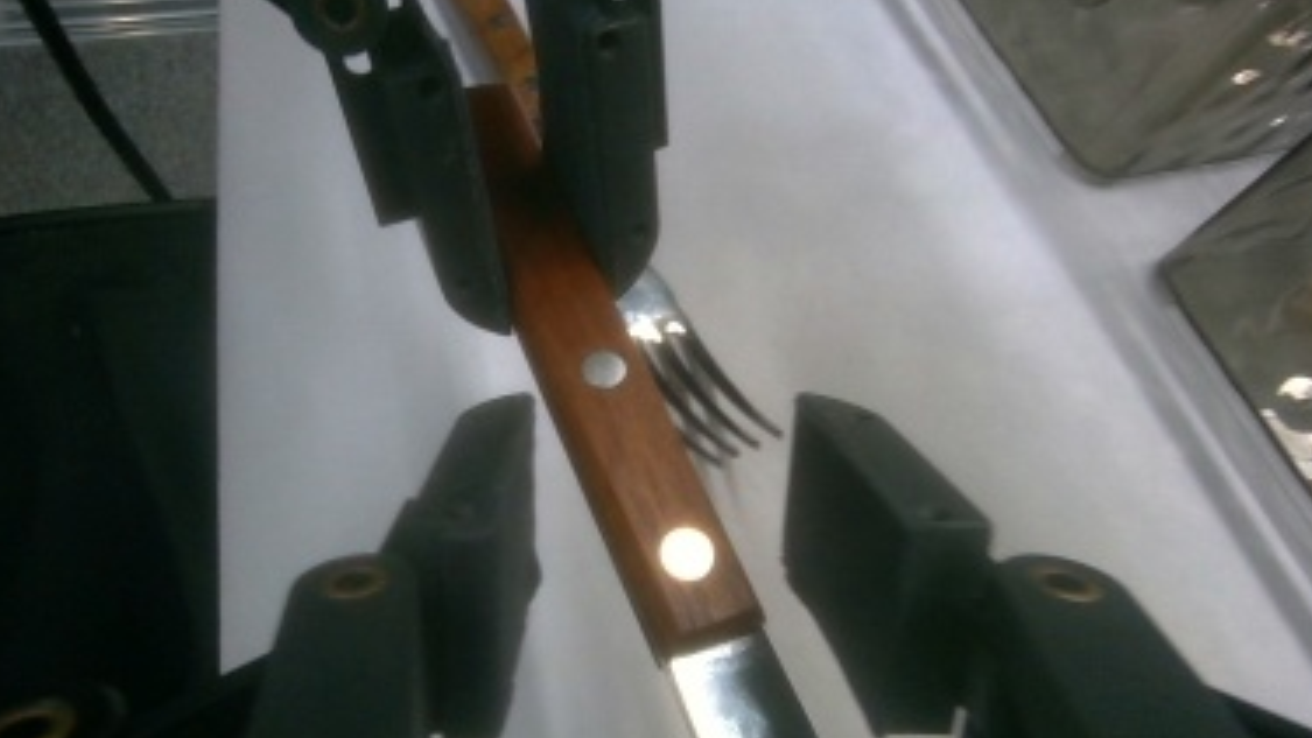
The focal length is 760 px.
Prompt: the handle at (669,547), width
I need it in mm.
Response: 13

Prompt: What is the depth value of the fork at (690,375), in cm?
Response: 18

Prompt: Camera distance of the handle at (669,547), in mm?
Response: 89

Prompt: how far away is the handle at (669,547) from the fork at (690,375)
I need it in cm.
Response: 9

